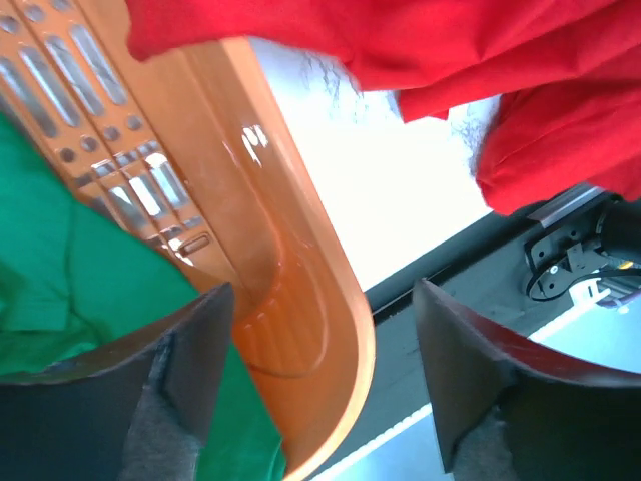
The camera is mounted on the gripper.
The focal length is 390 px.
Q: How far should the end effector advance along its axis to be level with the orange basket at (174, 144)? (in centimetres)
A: 14.5 cm
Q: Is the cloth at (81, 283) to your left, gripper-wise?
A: yes
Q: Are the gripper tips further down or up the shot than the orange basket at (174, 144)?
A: down
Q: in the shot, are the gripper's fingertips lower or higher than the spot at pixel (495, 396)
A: higher
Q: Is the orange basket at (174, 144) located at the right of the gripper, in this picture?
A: no
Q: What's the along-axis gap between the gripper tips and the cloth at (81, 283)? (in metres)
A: 0.067 m
